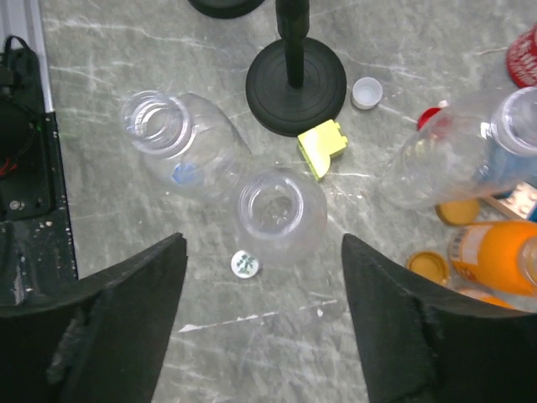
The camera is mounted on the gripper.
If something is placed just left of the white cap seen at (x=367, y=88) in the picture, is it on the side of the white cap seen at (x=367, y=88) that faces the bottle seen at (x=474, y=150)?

No.

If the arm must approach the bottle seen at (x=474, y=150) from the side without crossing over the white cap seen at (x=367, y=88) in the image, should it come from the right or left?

Right.

